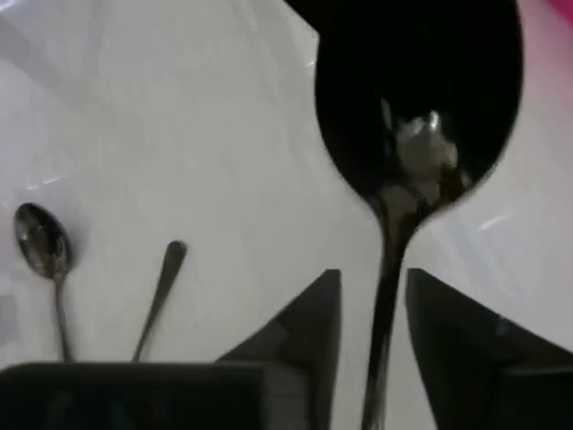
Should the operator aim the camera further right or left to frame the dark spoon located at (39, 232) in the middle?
Left.
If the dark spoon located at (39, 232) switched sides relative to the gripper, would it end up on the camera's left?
No.
